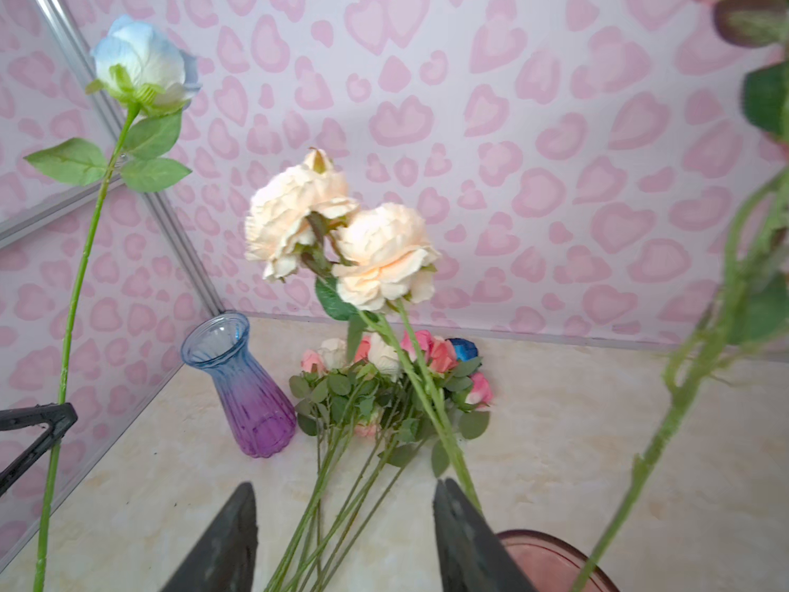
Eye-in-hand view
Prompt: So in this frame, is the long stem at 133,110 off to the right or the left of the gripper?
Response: left

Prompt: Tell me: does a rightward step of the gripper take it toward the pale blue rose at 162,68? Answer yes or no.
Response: No.

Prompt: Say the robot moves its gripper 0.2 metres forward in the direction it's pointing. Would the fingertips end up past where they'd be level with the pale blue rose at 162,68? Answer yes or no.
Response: No.

